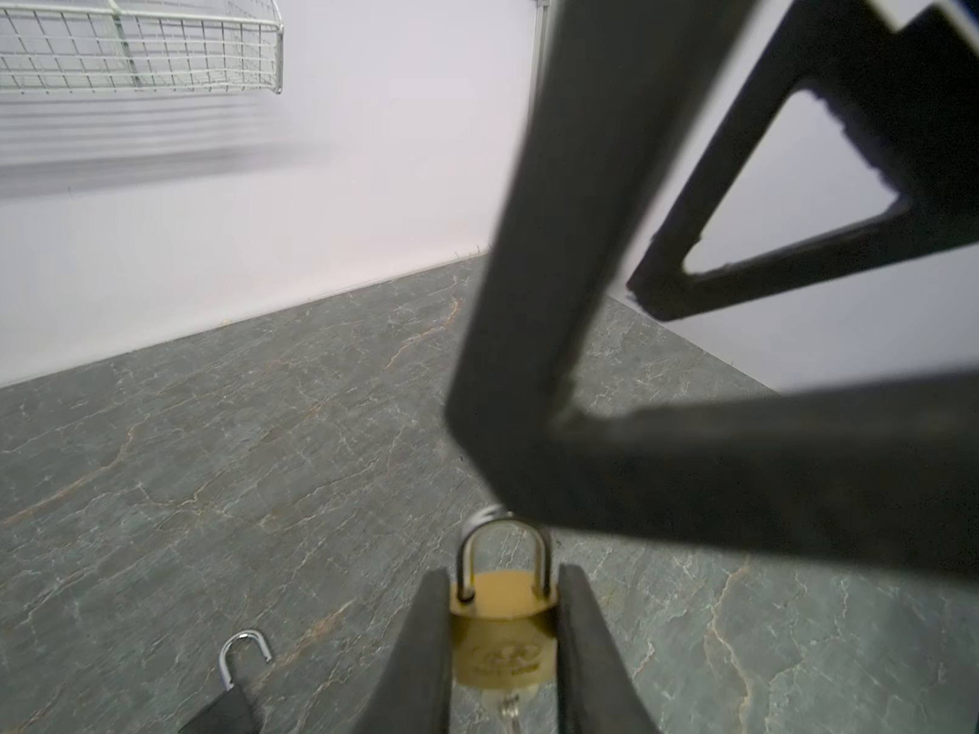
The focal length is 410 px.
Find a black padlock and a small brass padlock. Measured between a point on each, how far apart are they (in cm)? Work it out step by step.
Black padlock: at (232, 704), depth: about 23.9 cm
Small brass padlock: at (502, 602), depth: about 8.0 cm
Difference across the image: about 21.0 cm
Depth difference = 23.9 - 8.0 = 15.9 cm
Distance = sqrt(difference across the image^2 + depth difference^2) = sqrt(21.0^2 + 15.9^2) = 26.3 cm
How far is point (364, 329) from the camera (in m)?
0.55
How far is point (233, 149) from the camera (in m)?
0.49
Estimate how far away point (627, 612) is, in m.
0.30
